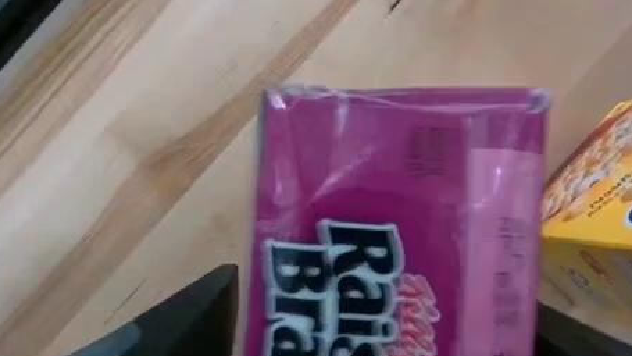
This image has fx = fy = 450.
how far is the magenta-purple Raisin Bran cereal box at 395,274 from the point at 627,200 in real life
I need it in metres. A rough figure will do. Just about 0.09 metres.
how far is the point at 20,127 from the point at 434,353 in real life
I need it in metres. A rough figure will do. Just about 0.19 metres.
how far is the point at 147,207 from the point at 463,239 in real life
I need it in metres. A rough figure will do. Just about 0.15 metres.
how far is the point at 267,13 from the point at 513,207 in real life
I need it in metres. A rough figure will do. Just about 0.15 metres.
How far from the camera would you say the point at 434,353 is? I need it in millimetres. 62 millimetres, roughly.
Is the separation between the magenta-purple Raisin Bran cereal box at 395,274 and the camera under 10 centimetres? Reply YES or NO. YES
